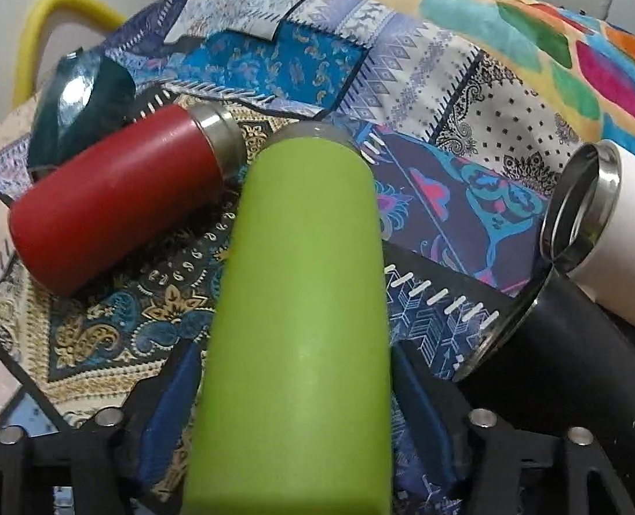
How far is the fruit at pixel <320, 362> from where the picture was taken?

I'd need a view that shows the fruit, and this one doesn't.

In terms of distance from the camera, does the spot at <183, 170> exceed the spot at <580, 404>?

yes

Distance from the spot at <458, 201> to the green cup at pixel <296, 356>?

~160 mm

